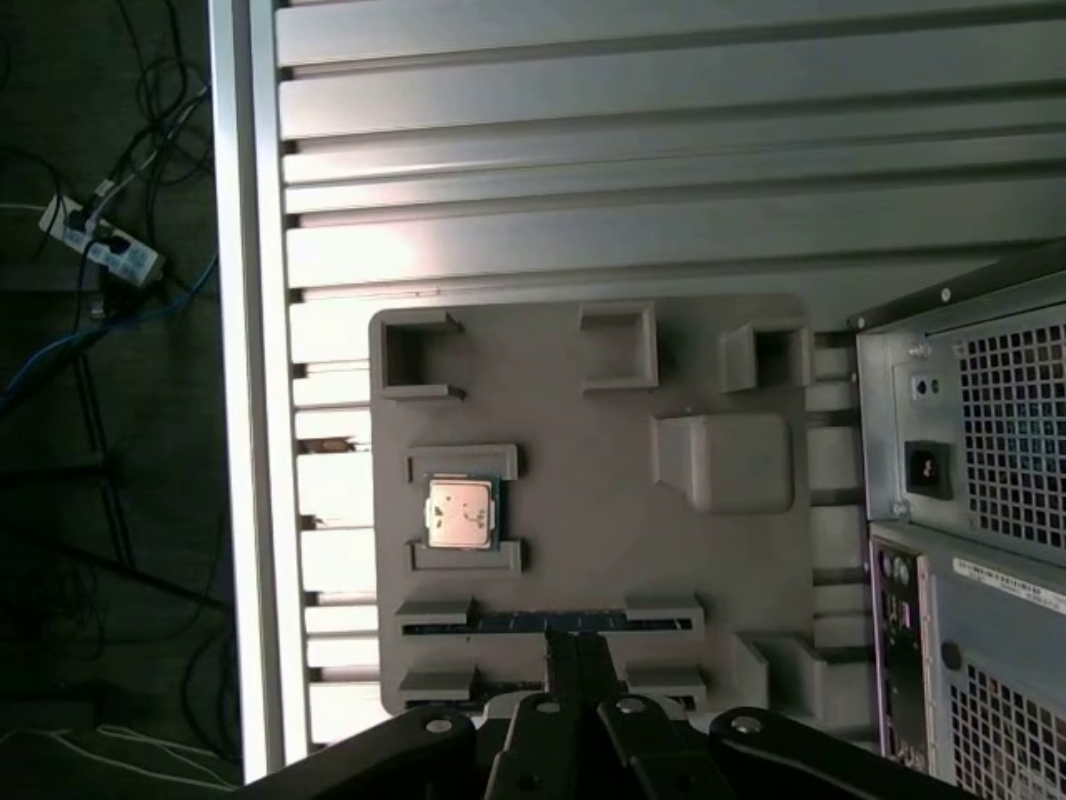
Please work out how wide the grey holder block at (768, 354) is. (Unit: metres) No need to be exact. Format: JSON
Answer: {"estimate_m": 0.04}
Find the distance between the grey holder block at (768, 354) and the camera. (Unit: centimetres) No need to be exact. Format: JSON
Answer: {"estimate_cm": 32}
